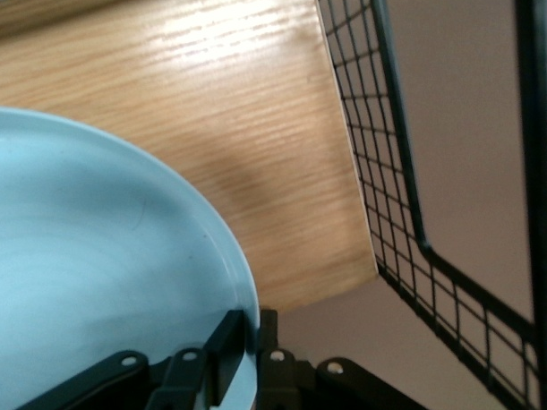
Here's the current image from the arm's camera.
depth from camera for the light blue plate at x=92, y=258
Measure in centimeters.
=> 13.7
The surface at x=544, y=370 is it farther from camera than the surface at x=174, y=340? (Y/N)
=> N
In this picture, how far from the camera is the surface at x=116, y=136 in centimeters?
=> 13.5
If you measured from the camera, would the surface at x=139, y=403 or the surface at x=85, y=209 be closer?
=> surface at x=139, y=403
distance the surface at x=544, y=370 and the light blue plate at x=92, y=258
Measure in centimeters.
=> 14.6
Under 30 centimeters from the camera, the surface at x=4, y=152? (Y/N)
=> Y
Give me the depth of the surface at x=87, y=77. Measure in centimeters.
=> 12.8
